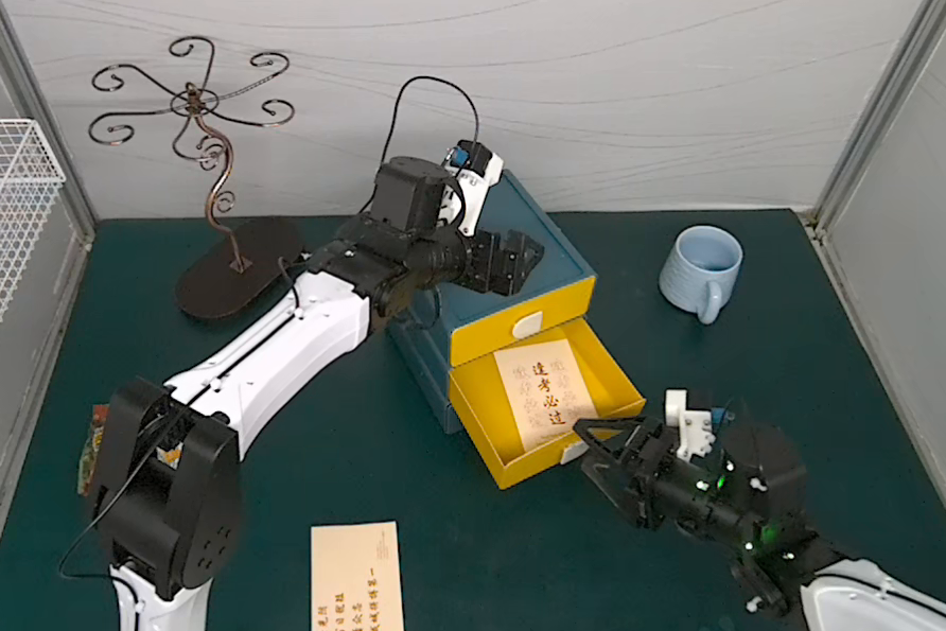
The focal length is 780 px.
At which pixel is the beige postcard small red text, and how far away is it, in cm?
(357, 603), 85.9 cm
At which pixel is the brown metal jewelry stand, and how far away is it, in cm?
(230, 282), 113.0 cm
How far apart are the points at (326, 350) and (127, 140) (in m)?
0.401
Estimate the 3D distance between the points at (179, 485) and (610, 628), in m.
0.545
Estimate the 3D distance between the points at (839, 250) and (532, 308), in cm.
69.8
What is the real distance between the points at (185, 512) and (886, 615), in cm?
49.8
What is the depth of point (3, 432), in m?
1.040
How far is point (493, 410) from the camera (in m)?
0.935
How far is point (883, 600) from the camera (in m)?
0.571
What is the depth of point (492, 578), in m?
0.881
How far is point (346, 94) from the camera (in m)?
1.111
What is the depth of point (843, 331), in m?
1.117
